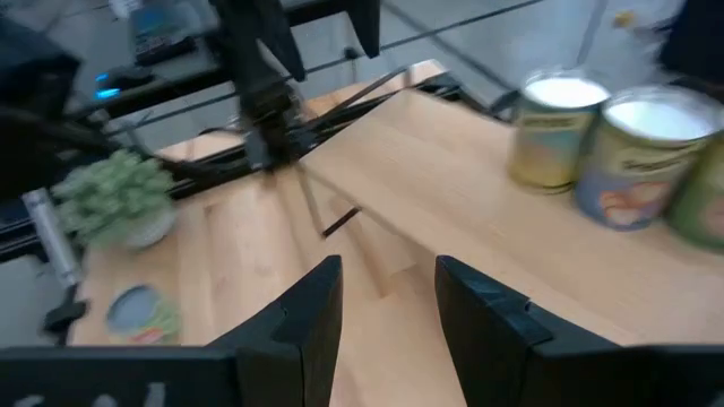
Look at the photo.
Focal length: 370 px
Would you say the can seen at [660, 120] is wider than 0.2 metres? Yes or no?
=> No.
